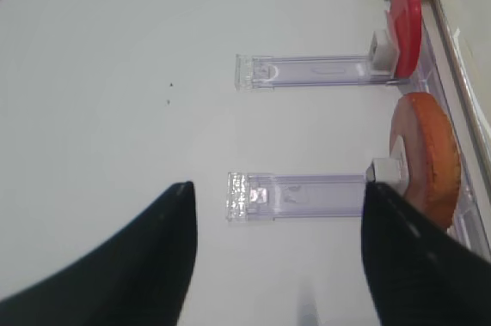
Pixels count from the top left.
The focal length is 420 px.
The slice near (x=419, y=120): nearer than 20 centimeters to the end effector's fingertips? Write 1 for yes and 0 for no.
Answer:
1
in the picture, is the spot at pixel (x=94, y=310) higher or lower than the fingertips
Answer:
lower
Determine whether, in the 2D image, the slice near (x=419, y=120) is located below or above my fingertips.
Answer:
above
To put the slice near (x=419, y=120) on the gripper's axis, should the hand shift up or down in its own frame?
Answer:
down
